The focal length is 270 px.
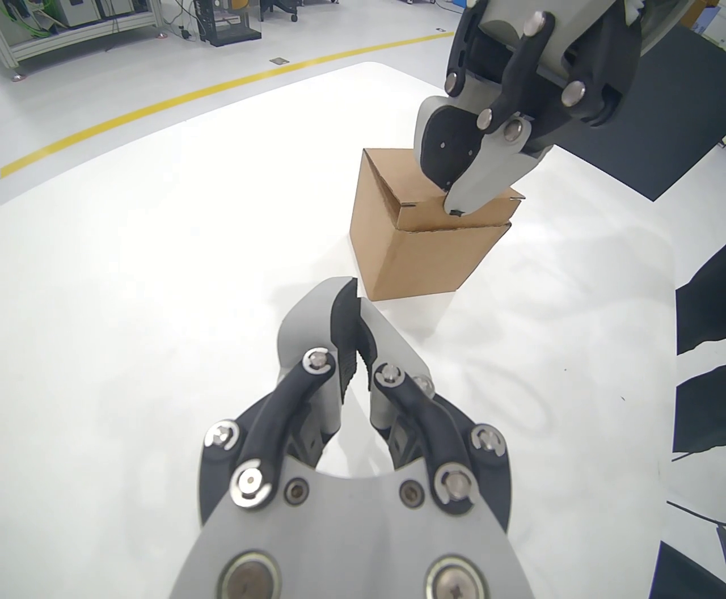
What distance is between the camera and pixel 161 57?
1.816m

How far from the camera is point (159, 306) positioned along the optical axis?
203mm

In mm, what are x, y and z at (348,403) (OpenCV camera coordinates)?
(-4, 69, 186)

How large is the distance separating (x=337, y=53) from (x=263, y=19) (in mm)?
1034

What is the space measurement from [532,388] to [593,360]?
74 mm

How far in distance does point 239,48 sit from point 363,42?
1202mm

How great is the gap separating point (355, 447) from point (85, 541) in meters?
0.156

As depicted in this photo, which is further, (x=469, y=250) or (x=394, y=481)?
(x=469, y=250)

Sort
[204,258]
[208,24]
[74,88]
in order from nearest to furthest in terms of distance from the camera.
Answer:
[204,258], [74,88], [208,24]

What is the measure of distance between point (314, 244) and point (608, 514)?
11.89 inches

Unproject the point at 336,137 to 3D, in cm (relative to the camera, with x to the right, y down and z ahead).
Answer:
(-2.3, -21.6, 34.9)

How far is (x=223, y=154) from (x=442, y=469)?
0.360 m

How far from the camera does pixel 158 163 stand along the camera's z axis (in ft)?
0.920

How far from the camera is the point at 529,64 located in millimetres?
92

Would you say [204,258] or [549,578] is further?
[204,258]

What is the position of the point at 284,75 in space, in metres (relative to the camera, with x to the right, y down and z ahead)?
(-0.502, -1.643, 1.876)

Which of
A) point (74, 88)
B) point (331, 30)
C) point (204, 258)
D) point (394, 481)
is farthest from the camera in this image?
point (331, 30)

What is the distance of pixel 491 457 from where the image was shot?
68mm

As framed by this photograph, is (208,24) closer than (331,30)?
Yes

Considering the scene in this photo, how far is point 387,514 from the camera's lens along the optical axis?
58 millimetres

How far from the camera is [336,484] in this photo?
0.062 metres

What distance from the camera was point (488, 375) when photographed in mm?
208

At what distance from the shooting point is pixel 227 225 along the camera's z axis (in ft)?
0.827
